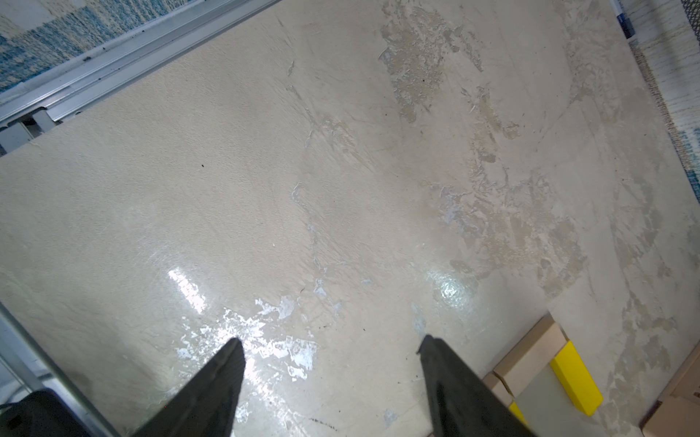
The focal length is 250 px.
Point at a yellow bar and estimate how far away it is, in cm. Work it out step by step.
Position in the image: (567, 365)
Endpoints: (563, 387), (589, 373)
Span in the image = sqrt((589 - 563)**2 + (387 - 373)**2) = 30 px
Actual span ~ 3.7 cm
Distance = focal length * actual span / span in the image = 250 * 3.7 / 30 = 30.8 cm
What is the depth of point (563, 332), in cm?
29.9
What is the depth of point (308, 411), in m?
0.231
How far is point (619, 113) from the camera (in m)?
0.327
